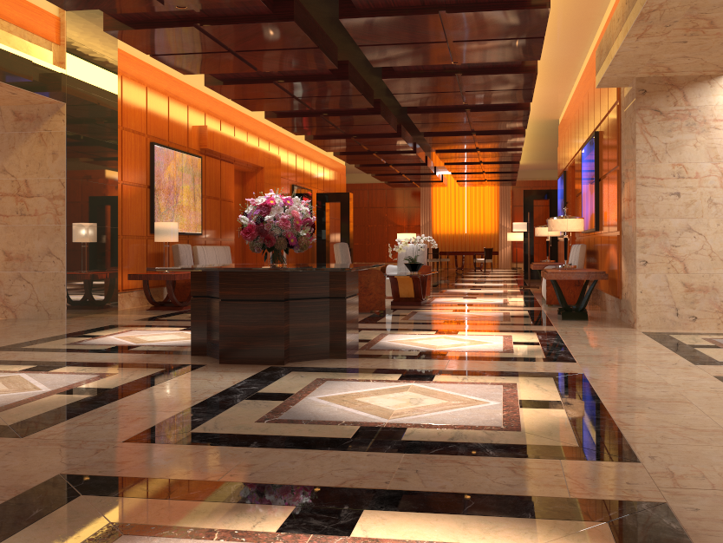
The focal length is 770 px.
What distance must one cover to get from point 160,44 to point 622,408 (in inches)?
274

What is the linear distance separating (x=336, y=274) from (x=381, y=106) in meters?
8.17

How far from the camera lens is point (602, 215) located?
10753 millimetres

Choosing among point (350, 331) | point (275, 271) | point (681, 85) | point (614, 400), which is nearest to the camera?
point (614, 400)

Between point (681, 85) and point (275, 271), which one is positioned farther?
point (681, 85)

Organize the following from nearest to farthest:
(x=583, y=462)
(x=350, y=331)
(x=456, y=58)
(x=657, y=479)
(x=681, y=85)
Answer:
(x=657, y=479)
(x=583, y=462)
(x=350, y=331)
(x=681, y=85)
(x=456, y=58)

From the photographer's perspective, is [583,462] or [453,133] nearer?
[583,462]

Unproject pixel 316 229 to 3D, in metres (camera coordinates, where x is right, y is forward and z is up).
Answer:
(-1.29, 22.30, 1.22)

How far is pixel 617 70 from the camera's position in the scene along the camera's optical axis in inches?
311

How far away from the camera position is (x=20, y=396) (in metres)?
4.71

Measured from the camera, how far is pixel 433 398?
4556 millimetres

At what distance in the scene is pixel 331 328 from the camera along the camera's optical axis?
20.4 feet

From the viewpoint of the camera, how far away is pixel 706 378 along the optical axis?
5.17 m

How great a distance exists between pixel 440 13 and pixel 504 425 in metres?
5.25

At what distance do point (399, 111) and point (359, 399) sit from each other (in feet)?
47.7

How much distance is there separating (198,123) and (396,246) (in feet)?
15.2

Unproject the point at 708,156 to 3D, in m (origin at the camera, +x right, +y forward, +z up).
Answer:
(3.72, 8.10, 1.23)

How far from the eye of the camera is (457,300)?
12945mm

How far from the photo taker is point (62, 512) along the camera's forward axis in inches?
104

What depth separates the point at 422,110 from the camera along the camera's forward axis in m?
13.6

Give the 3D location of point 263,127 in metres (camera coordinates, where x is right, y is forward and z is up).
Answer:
(-2.29, 18.02, 3.40)

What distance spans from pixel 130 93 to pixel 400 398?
863cm

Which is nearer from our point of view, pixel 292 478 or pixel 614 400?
pixel 292 478
